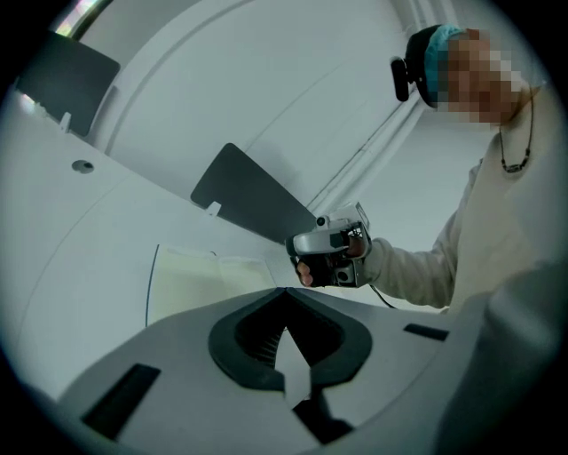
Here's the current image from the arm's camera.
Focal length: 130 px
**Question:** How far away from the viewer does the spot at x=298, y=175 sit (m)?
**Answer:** 0.758

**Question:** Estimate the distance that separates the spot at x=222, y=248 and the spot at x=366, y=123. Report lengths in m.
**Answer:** 1.185

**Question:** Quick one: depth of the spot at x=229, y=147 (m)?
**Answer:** 0.390

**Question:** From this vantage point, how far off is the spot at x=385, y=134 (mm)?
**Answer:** 768

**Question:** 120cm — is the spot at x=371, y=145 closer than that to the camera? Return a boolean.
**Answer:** true

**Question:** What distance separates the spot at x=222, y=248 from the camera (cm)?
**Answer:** 43.8

